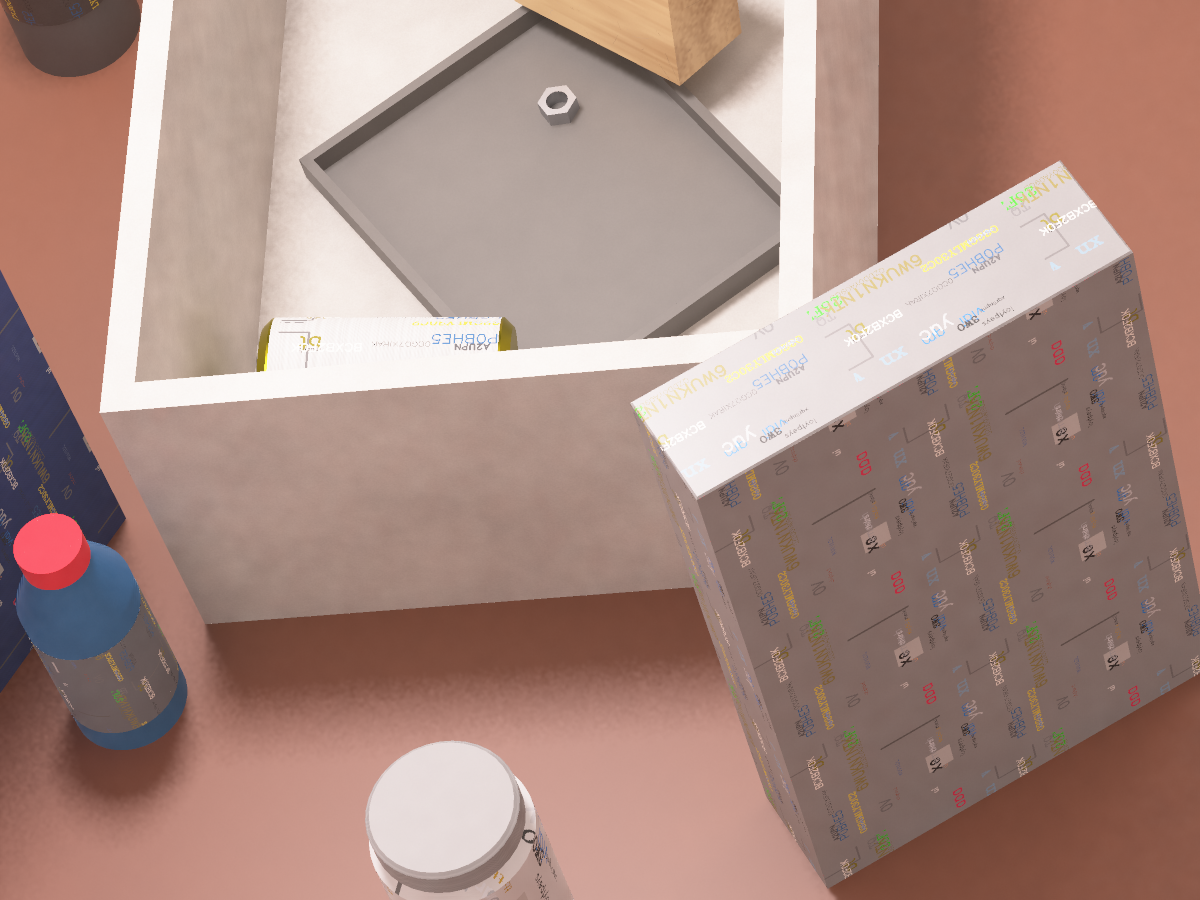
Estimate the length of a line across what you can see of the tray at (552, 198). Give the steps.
Physical span ~ 16.1 cm
Opposite edges: (429, 311), (678, 85)
Span in the image = sqrt((678 - 429)**2 + (311 - 85)**2) = 336 px
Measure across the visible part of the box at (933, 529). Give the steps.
Physical span ~ 20.5 cm
Opposite edges: (716, 652), (1161, 401)
Span in the image = sqrt((1161 - 716)**2 + (652 - 401)**2) = 511 px
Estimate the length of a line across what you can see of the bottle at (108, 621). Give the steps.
Physical span ~ 5.1 cm
Opposite edges: (40, 658), (146, 601)
Span in the image = sqrt((146 - 40)**2 + (658 - 601)**2) = 120 px
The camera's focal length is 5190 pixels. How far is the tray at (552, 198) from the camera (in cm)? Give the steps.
Depth = focal length * physical span / span in the image = 5190 * 16.1 / 336 = 248.7 cm
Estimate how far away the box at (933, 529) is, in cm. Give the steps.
Depth = focal length * physical span / span in the image = 5190 * 20.5 / 511 = 208.2 cm
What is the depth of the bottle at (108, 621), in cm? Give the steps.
Depth = focal length * physical span / span in the image = 5190 * 5.1 / 120 = 220.6 cm
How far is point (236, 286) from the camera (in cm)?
234.4
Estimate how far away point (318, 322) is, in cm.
226.7
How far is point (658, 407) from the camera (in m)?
1.940
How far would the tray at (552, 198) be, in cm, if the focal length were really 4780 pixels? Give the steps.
Depth = focal length * physical span / span in the image = 4780 * 16.1 / 336 = 229.0 cm
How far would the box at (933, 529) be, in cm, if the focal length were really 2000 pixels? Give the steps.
Depth = focal length * physical span / span in the image = 2000 * 20.5 / 511 = 80.2 cm
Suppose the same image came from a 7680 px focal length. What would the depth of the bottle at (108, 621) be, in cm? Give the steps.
Depth = focal length * physical span / span in the image = 7680 * 5.1 / 120 = 326.4 cm
